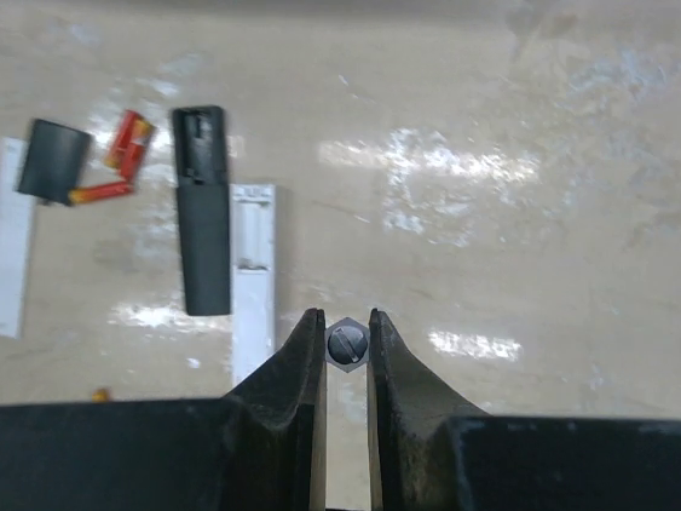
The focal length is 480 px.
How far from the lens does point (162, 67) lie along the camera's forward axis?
1.132 feet

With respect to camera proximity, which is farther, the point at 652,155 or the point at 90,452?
the point at 652,155

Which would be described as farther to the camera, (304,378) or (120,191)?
(120,191)

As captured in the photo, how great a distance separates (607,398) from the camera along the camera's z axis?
1.139 feet

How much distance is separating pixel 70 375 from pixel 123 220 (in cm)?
12.9

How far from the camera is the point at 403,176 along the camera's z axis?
1.121 feet

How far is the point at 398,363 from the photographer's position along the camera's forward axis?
9.8 cm

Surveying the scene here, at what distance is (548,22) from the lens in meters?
0.327

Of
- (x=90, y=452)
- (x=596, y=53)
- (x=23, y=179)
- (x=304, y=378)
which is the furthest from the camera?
(x=23, y=179)

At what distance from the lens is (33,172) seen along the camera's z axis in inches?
13.74

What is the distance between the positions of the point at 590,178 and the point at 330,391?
0.246 metres

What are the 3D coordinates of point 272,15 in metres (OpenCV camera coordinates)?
(-0.048, -0.169, 0.337)

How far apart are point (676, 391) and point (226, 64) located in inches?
16.10

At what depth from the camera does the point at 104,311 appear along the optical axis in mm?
364

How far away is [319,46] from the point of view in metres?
0.337

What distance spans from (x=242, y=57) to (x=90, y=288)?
0.206 metres

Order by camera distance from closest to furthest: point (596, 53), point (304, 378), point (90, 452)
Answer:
point (90, 452) < point (304, 378) < point (596, 53)

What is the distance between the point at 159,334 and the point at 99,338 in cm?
4.7

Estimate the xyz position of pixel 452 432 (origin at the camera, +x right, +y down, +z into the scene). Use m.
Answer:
(0.009, 0.014, 0.036)

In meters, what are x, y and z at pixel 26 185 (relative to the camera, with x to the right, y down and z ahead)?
(-0.229, -0.051, 0.350)

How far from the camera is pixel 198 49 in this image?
1.123ft

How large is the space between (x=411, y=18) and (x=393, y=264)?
17.3cm

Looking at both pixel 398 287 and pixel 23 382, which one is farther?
pixel 23 382
